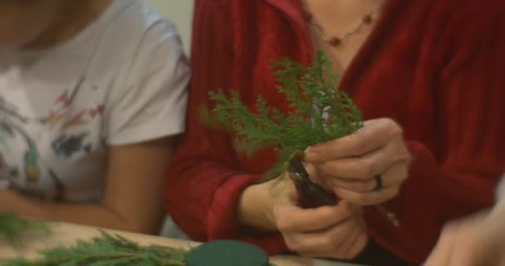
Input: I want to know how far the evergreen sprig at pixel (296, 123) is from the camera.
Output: 83.2 centimeters
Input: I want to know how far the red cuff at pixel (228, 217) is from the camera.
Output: 102.1 centimeters
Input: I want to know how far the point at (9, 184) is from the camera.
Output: 116.0 centimeters
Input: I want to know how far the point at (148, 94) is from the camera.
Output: 110.3 centimeters
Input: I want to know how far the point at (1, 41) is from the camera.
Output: 106.0 centimeters
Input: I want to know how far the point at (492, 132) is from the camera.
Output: 99.7 centimeters
